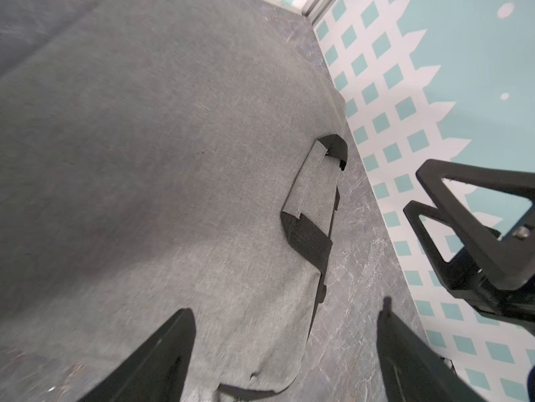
Compared with the fingertips, the grey bag at (x=136, y=147) sits off to the side by 11 cm to the left.
In the pointing direction, the distance still to close between the jaws and the grey bag at (x=136, y=147) is 11 cm.
To line the gripper up with the grey bag at (x=136, y=147) in its own frame, it must move 4 cm up.
